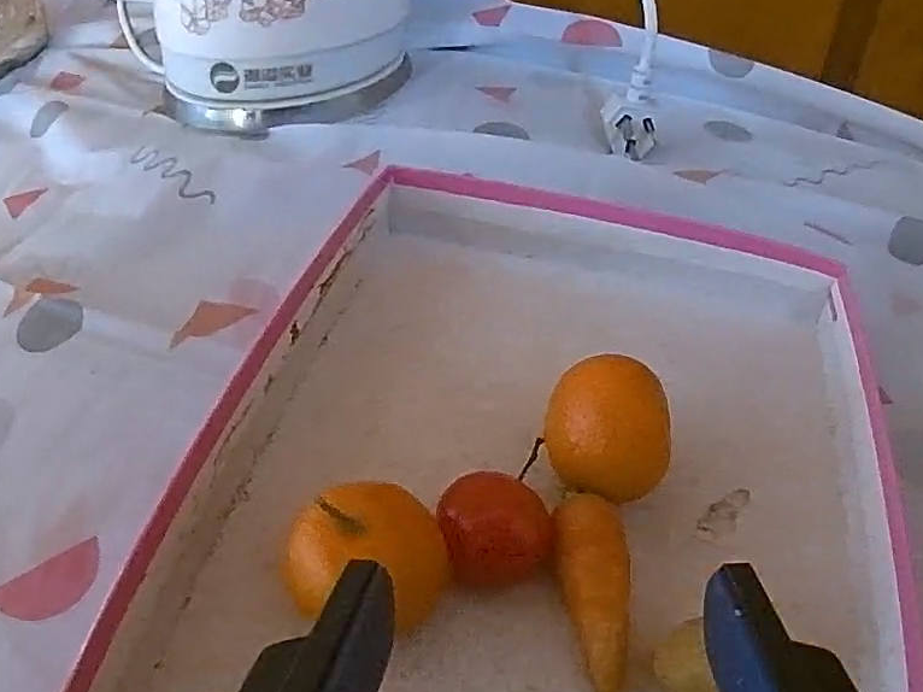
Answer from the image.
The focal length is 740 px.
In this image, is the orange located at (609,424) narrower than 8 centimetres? Yes
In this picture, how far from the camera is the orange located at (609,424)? ~19.2 centimetres
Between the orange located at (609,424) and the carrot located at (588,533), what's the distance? ~2.9 centimetres
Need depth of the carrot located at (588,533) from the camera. ~18.2 centimetres
